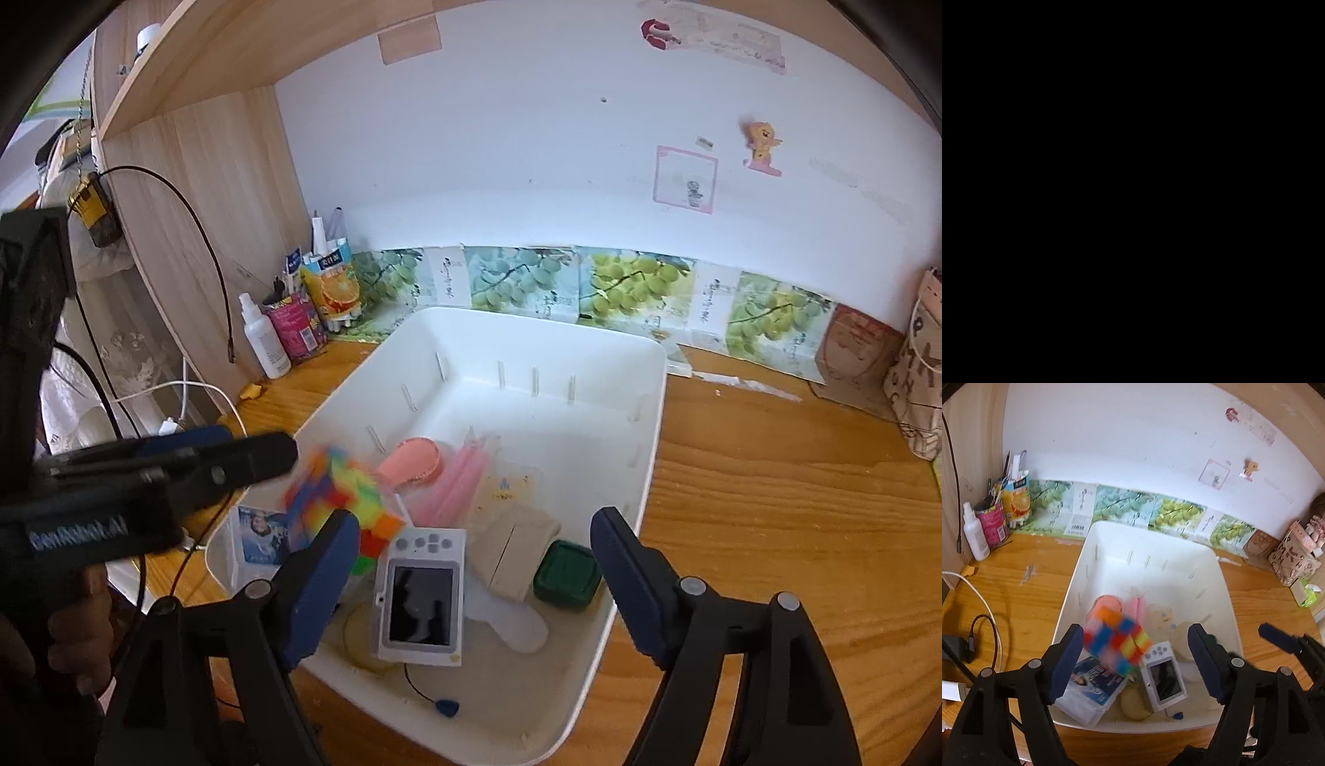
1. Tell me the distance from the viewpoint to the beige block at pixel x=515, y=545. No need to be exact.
21 cm
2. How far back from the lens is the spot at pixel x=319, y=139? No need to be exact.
39 cm
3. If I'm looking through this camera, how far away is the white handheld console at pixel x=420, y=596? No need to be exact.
20 cm
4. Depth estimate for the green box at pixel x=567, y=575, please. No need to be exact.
20 cm
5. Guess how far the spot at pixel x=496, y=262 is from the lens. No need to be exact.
46 cm
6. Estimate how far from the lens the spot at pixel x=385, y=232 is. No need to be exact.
48 cm
